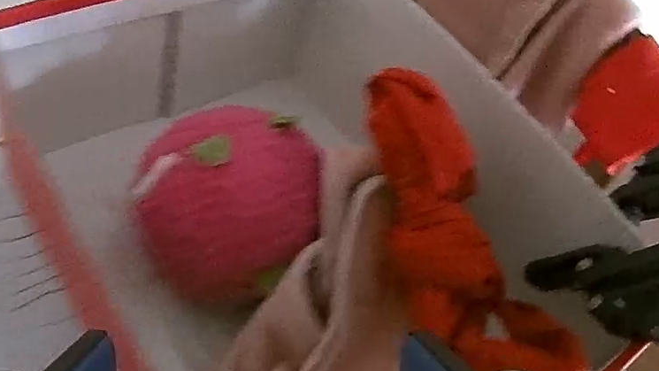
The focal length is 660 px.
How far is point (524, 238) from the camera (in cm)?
32.4
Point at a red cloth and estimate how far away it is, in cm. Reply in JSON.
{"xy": [631, 108], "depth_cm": 53.9}
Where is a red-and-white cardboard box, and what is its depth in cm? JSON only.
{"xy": [292, 27], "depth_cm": 40.2}
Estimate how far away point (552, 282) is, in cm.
30.0
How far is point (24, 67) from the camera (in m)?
0.307
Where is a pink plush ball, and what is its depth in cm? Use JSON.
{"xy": [228, 183], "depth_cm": 28.0}
